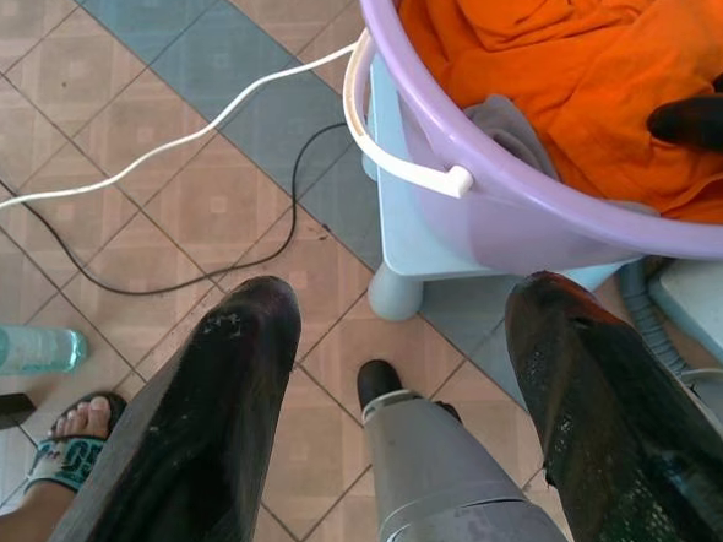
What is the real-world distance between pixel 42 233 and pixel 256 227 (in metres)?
0.37

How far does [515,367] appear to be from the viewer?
98 millimetres

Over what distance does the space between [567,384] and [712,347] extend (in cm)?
83.1

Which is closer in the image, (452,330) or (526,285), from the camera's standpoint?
(526,285)

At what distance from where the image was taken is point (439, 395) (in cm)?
77.4

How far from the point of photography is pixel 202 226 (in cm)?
84.3

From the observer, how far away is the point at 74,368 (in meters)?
0.81

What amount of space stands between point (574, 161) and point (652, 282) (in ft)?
1.79

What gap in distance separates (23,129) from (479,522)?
100.4 cm

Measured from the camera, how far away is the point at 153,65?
2.933ft

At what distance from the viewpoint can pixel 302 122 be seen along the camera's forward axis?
858 millimetres

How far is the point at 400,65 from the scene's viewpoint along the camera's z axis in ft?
0.72

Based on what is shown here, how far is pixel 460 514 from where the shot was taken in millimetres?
224

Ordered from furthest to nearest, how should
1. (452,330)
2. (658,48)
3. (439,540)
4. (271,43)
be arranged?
(271,43) → (452,330) → (658,48) → (439,540)

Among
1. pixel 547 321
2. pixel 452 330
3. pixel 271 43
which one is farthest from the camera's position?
pixel 271 43

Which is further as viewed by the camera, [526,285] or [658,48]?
[658,48]

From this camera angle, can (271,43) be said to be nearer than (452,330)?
No

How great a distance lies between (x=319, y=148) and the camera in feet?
2.78

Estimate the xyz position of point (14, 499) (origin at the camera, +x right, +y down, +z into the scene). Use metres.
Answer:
(-0.549, 0.361, 0.794)

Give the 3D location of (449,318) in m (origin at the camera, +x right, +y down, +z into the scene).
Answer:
(0.139, 0.075, 0.790)

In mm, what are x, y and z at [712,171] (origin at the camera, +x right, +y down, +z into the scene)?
(195, -56, 271)

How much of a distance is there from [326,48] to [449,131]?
2.465 feet

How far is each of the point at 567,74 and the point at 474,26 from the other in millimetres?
65
